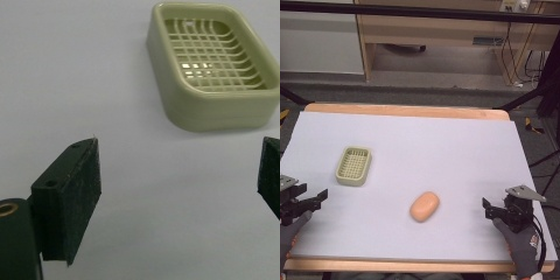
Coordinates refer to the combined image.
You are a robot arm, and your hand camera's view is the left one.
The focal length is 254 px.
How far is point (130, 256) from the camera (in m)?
0.130
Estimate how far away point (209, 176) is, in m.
0.163
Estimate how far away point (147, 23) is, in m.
0.260
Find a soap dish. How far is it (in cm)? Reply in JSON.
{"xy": [216, 67], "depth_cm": 20.7}
